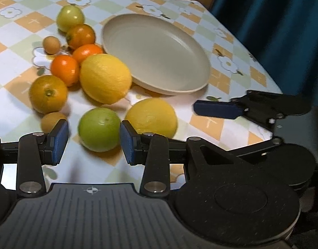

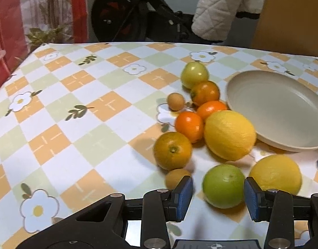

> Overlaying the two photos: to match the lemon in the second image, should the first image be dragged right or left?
Right
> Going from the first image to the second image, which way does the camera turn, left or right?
Left
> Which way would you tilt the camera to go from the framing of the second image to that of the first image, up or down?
Down
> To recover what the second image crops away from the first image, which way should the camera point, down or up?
Down
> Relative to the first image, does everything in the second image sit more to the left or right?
Right
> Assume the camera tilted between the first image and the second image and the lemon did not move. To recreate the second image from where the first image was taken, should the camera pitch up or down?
Up
